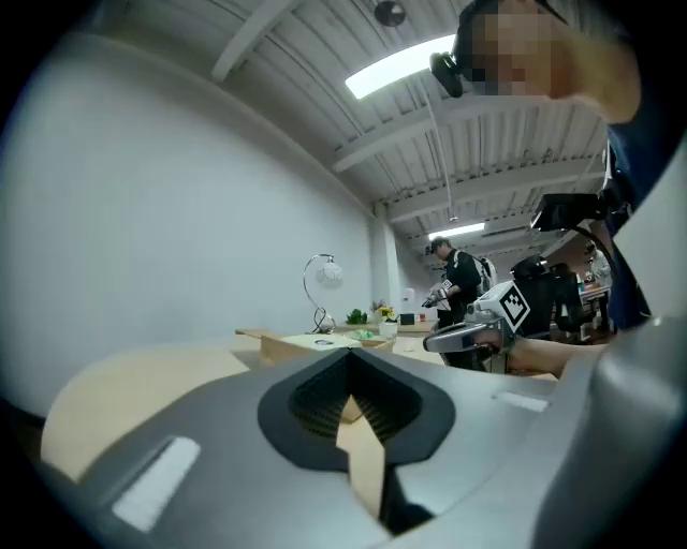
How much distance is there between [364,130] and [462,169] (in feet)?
5.828

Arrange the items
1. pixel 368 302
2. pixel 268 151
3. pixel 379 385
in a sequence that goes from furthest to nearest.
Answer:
pixel 368 302
pixel 268 151
pixel 379 385

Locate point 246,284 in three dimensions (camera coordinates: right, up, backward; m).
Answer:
(-0.677, -0.089, -1.003)

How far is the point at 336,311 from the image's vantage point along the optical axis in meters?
1.744

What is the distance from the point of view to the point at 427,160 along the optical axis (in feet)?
6.780

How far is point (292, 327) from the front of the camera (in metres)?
1.247

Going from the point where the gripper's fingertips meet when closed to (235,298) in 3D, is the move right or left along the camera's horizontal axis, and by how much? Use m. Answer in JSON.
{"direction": "left", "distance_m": 0.722}

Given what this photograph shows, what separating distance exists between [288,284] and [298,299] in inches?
6.58

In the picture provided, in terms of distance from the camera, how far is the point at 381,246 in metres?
2.747

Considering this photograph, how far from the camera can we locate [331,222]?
1.923 m

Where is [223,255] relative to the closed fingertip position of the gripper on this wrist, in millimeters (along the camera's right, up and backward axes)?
(-793, 157, -789)

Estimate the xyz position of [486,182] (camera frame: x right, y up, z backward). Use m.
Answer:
(2.438, 1.541, -2.050)

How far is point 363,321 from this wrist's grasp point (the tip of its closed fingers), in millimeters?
1550

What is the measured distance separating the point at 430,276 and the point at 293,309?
466.4 cm

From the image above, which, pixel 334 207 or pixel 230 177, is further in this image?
pixel 334 207

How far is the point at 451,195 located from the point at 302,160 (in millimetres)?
2527

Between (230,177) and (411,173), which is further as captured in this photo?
(411,173)

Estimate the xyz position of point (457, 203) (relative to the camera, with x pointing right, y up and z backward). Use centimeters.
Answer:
(203.4, 124.7, -246.1)

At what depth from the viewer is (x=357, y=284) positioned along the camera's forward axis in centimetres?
221.6

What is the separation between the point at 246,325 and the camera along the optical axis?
0.948m

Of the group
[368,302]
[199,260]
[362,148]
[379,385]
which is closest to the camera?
[379,385]

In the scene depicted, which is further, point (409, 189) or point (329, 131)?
point (409, 189)

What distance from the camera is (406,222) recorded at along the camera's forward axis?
376.6cm

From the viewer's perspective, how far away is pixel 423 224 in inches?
150.36

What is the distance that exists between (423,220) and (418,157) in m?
1.858

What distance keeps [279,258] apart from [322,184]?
1.214 m

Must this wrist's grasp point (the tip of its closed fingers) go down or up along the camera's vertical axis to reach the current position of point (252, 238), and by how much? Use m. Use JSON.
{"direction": "up", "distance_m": 0.298}
